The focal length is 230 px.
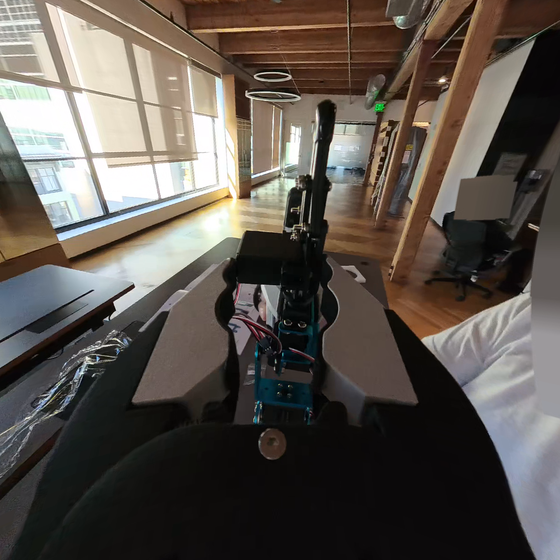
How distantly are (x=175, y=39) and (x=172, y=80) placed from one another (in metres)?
0.597

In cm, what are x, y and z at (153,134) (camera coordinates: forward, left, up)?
(430.0, 231.9, 266.1)

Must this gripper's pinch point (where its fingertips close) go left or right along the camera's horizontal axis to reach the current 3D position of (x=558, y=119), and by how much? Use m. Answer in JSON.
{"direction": "right", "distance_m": 4.264}

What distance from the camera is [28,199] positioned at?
2244 millimetres

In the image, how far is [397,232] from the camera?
484.5 cm

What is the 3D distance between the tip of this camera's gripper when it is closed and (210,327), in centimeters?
7.9

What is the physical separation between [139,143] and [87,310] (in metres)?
4.007

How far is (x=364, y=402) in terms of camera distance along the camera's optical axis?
0.204 ft

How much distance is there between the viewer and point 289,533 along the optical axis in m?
0.039

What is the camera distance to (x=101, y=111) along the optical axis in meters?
3.369

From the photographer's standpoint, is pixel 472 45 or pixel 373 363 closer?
pixel 373 363

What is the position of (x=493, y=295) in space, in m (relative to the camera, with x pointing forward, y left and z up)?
(2.833, -2.576, -0.181)

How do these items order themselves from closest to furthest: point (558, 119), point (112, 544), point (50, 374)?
point (112, 544)
point (50, 374)
point (558, 119)

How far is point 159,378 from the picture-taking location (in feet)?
0.221

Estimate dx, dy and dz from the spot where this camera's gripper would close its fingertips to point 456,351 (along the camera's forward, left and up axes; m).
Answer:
(0.238, -0.295, -0.133)

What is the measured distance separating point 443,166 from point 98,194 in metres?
4.527

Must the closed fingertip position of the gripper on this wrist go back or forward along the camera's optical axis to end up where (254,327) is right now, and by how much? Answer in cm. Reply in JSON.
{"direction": "forward", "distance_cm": 6.0}

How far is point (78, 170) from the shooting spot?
3237 millimetres

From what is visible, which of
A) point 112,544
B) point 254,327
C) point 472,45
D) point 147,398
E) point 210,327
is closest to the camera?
point 112,544

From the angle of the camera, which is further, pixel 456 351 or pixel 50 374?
pixel 50 374

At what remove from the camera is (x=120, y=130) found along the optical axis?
369.4 cm

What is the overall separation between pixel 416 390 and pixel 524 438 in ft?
1.142

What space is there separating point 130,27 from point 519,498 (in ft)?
18.331

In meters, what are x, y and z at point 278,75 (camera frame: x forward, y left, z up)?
(3.908, 0.032, 3.393)

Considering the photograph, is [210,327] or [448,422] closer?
[448,422]

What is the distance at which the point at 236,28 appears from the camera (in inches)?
160.84

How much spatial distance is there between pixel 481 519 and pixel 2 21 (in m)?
4.357
